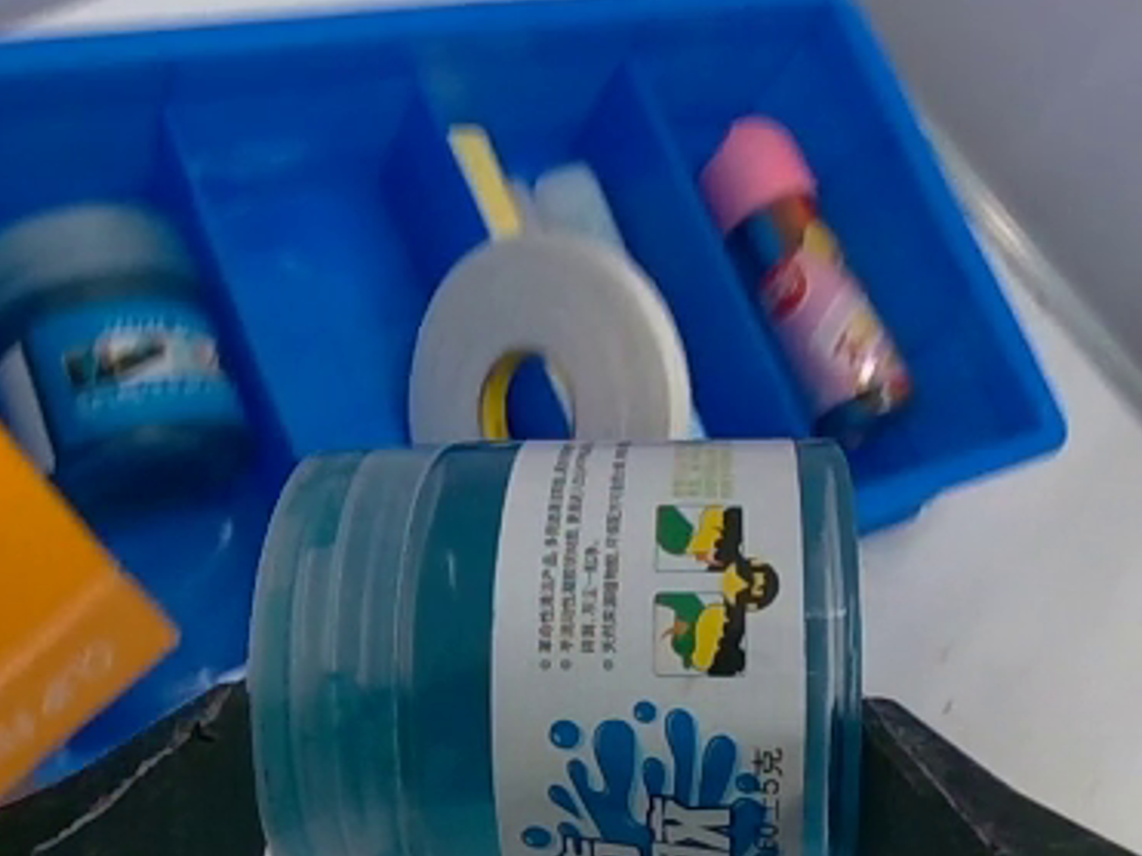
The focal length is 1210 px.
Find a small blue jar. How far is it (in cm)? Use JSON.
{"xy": [115, 395], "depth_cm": 31.3}
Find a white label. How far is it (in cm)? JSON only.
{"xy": [647, 565], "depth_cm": 12.7}
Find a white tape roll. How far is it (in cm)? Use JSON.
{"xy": [552, 297], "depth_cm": 35.6}
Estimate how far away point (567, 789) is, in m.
0.126
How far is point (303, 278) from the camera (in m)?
0.415
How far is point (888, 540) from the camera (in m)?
0.484
